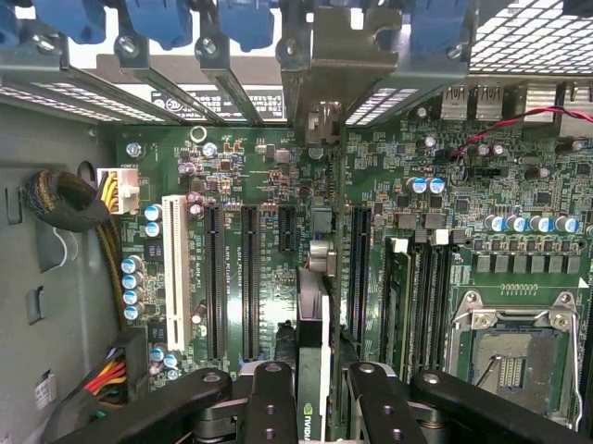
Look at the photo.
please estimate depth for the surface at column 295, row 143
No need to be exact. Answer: 0.20 m
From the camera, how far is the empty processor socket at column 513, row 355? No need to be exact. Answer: 0.22 m
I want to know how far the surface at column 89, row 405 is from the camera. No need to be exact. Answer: 0.17 m
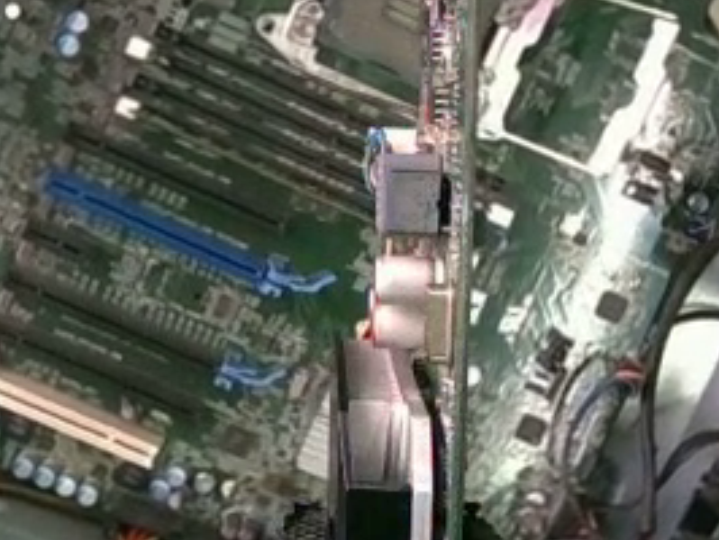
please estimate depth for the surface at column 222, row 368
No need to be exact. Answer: 0.41 m
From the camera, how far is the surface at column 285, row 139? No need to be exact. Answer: 0.41 m
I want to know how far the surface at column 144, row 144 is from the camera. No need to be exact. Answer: 0.41 m
